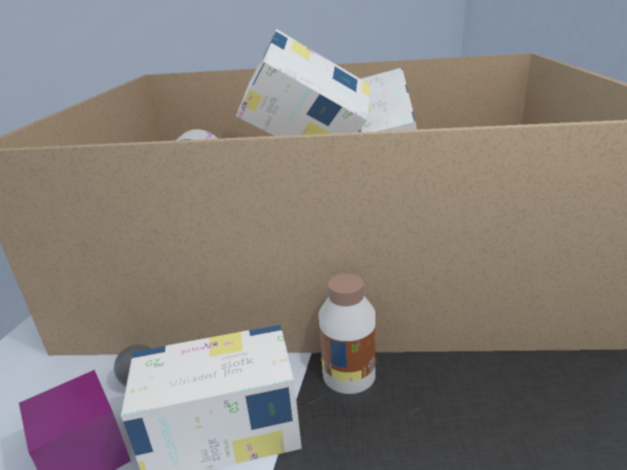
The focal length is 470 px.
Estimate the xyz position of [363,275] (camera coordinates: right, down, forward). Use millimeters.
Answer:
(46, 37, 424)

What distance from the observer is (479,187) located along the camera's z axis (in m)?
0.378

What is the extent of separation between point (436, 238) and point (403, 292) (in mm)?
61

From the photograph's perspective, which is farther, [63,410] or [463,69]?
[463,69]

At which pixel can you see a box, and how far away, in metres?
(212, 401), 0.330 metres

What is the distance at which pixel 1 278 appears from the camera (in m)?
2.034

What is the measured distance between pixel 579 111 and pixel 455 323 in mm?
313

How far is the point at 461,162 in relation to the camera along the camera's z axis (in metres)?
0.369

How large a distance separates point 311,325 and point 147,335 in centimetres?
16.6

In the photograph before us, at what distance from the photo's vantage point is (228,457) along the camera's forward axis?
1.175ft

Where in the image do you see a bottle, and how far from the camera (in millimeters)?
[348, 336], 389 millimeters

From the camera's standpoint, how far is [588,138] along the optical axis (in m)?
0.355

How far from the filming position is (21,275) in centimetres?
44.6

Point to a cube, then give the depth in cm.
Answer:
[73, 427], 33.5 cm

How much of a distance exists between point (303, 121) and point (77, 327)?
0.308 meters

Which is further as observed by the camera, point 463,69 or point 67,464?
point 463,69

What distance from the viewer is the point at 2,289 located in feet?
6.412

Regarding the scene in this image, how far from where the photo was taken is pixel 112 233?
41.9 centimetres

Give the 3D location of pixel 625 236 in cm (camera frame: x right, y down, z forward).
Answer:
(26.2, 0.1, 39.0)

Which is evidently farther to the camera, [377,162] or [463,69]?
[463,69]
